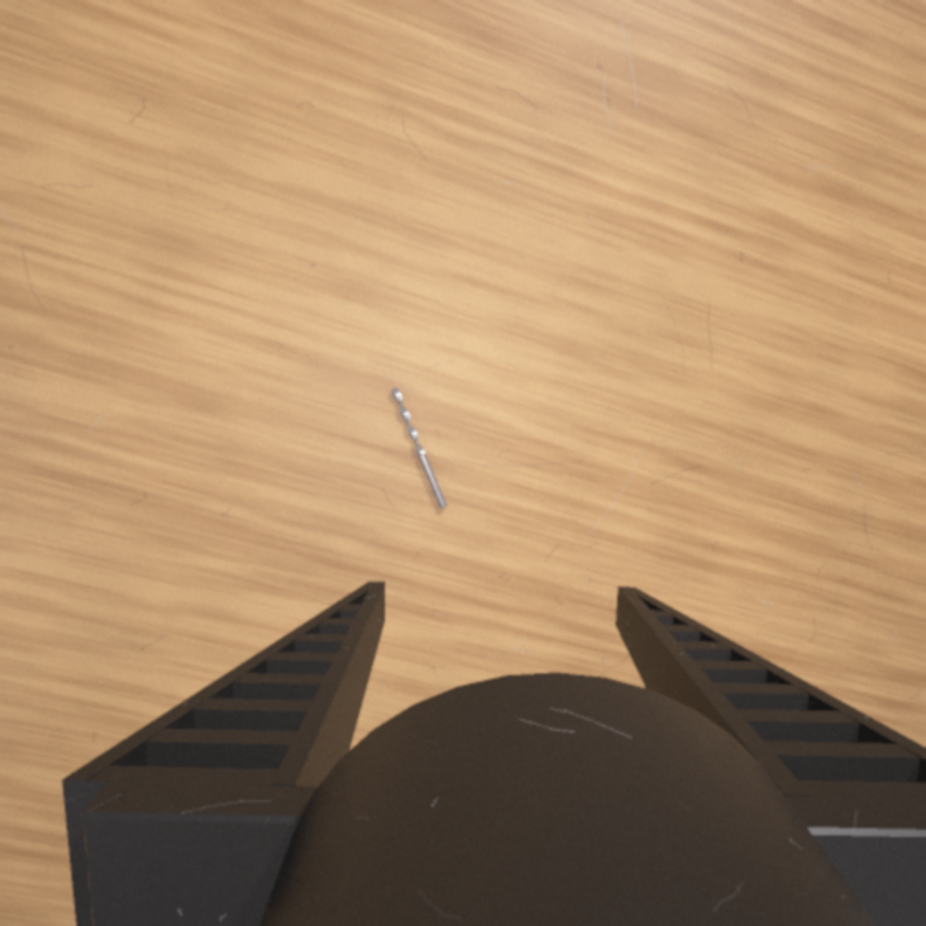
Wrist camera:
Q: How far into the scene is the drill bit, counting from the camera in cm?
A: roughly 27.0 centimeters
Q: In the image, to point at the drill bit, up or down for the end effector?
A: up
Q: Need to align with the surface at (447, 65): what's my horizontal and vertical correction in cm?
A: left 1.7 centimeters and up 18.2 centimeters
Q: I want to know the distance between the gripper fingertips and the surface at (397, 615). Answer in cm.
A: roughly 13.1 centimeters
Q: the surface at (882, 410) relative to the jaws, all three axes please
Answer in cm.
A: right 19.0 centimeters, up 3.8 centimeters and forward 14.4 centimeters
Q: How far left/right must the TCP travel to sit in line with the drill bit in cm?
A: left 2.9 centimeters
